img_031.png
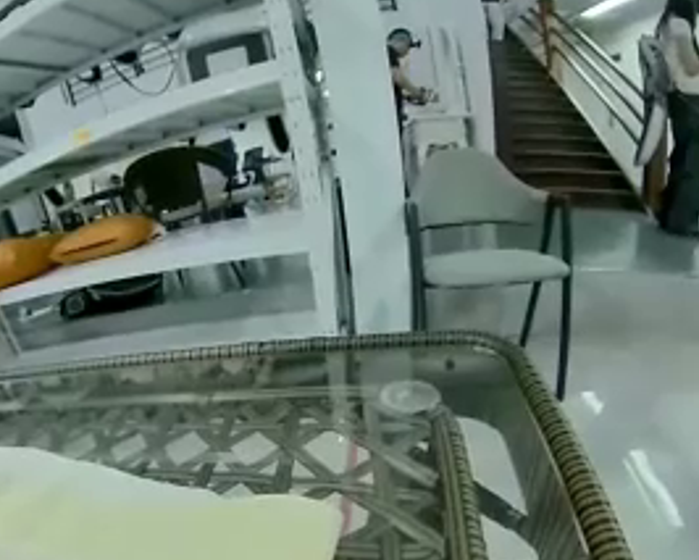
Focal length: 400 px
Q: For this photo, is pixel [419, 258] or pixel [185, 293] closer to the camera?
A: pixel [419, 258]
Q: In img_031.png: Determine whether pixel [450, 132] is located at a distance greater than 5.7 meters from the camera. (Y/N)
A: N
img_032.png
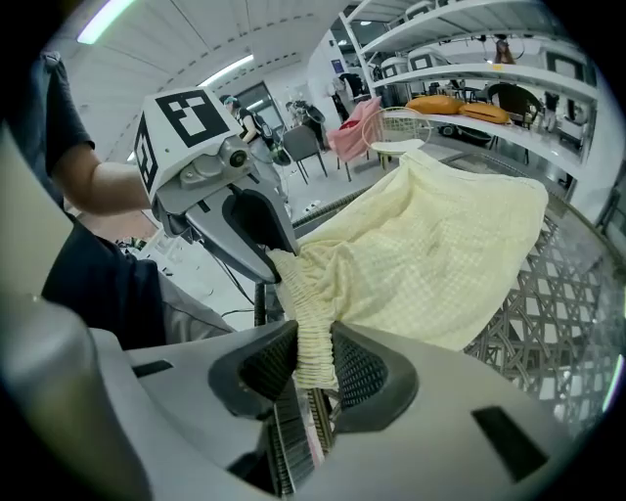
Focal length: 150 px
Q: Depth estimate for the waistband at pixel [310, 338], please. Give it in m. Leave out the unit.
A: 0.1
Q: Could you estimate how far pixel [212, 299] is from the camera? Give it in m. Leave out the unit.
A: 1.3
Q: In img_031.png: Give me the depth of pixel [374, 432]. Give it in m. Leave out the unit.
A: 0.2
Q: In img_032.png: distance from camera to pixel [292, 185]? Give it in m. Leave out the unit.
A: 2.4
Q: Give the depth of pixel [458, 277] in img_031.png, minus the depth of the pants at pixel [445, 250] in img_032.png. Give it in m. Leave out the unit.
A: 1.1
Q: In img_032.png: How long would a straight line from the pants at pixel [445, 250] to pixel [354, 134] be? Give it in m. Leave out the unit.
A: 1.8
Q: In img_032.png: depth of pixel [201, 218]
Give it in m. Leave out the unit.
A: 0.1
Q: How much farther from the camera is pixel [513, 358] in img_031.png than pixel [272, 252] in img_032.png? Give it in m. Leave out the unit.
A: 0.1
